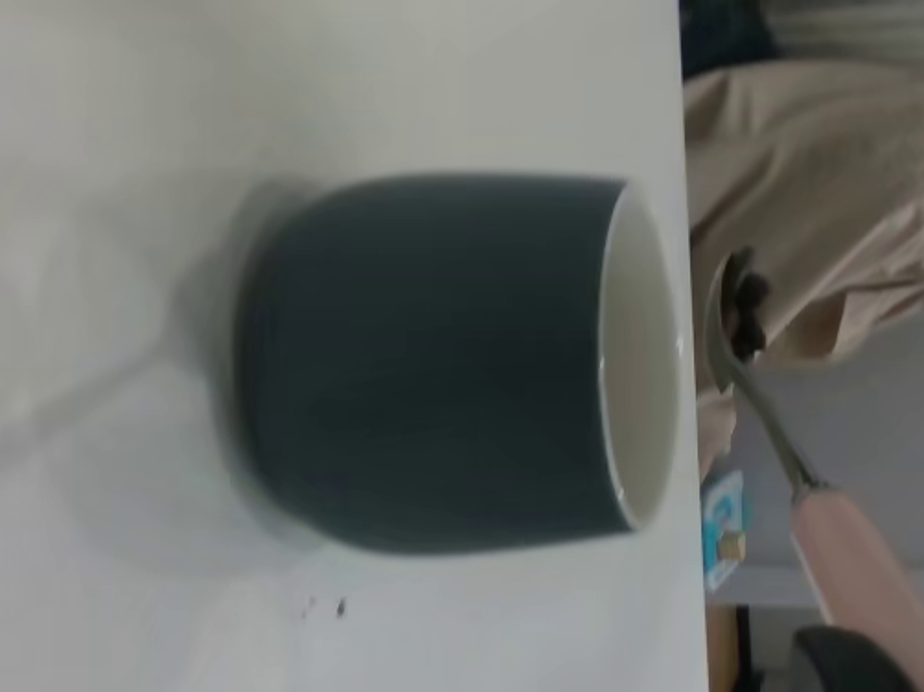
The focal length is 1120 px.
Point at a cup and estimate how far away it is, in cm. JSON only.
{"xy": [455, 341], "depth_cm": 23.6}
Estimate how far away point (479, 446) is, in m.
0.239
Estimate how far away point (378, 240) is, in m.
0.250
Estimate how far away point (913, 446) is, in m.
1.339
